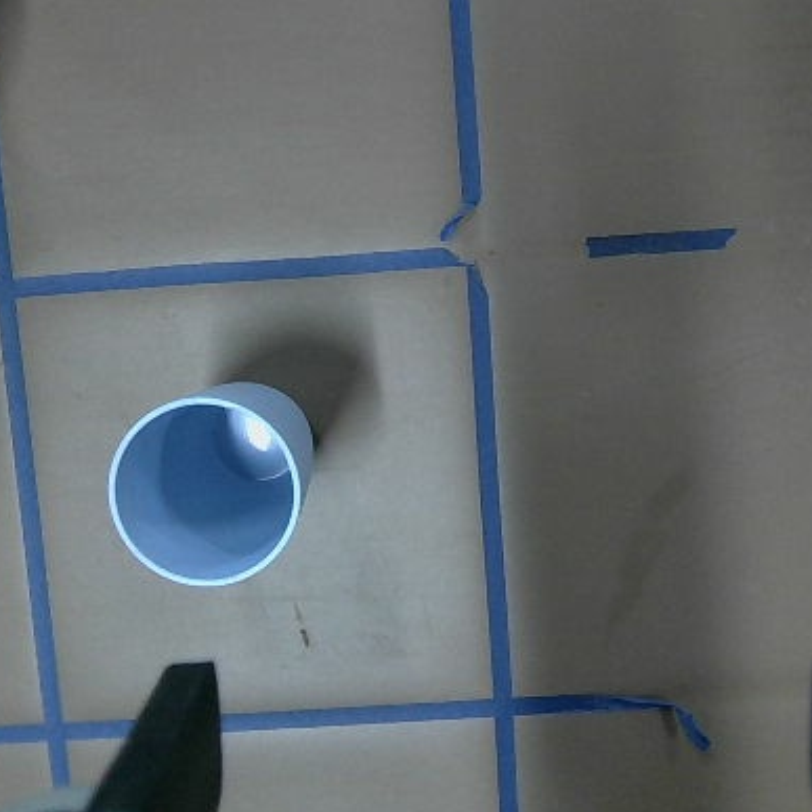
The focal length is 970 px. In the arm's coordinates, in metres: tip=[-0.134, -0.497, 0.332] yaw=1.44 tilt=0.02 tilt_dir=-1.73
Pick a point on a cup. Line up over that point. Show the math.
Cup: at (210, 473)
Spot straight below the gripper: (486, 364)
Gap right in the picture ≈ -0.139 m
Gap up in the picture ≈ -0.053 m
Picture right, in the arm's axes = (cos(yaw), sin(yaw)) = (cos(1.44), sin(1.44)) = (0.130, 0.991)
Picture up, in the arm's axes = (-sin(yaw), cos(yaw)) = (-0.991, 0.130)
Move = gap right × picture right + gap up × picture up = -0.139 × (0.130, 0.991) + (-0.053) × (-0.991, 0.130) = (0.034, -0.145) m
New position = tip + move = (-0.134, -0.497) + (0.034, -0.145) = (-0.100, -0.642) m
Distance to move = √(0.034² + (-0.145)²) = 0.149 m
Lined up before moving (within 0.02 m)? 0.149 ≥ 0.02, so no
